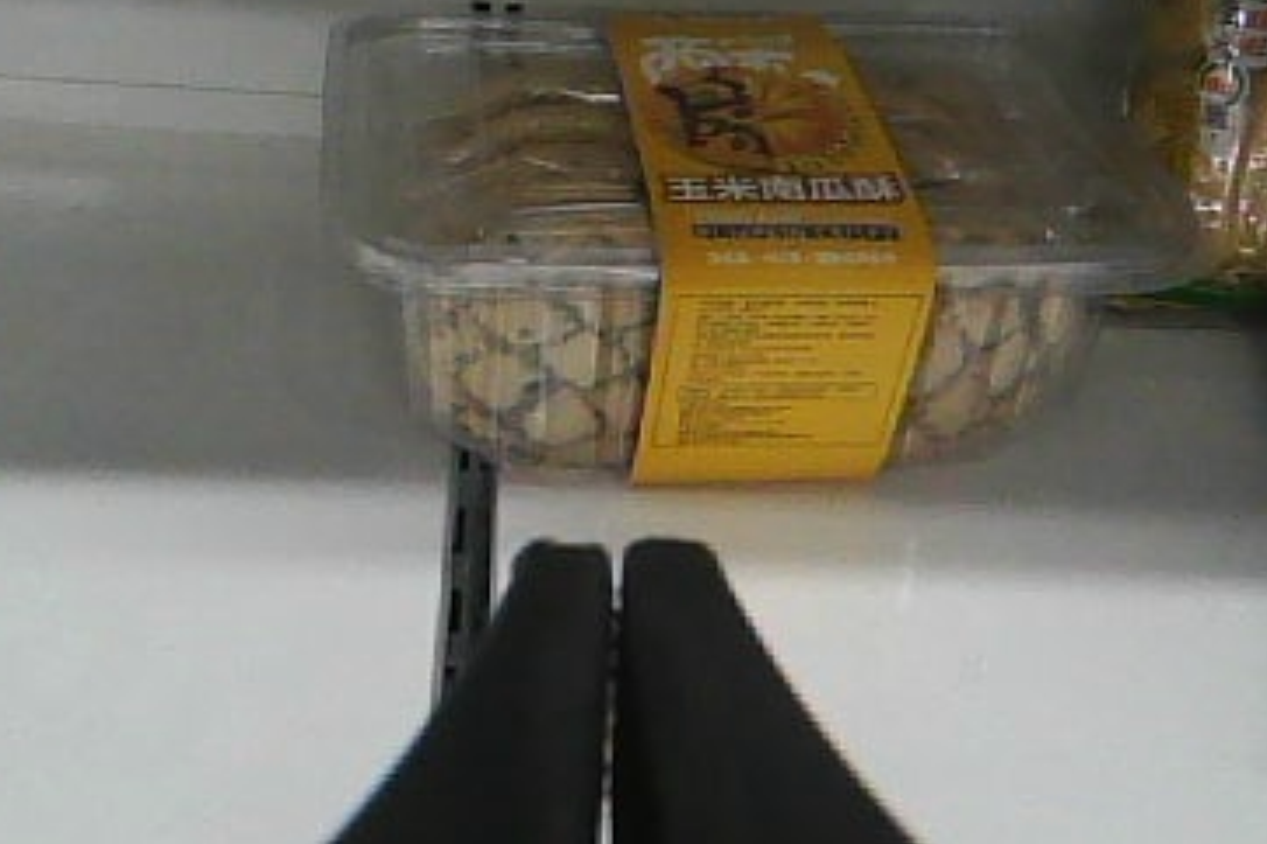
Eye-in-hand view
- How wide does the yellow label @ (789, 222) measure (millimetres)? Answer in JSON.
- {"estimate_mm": 72}
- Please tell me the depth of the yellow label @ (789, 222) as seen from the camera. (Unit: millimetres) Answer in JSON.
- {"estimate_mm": 452}
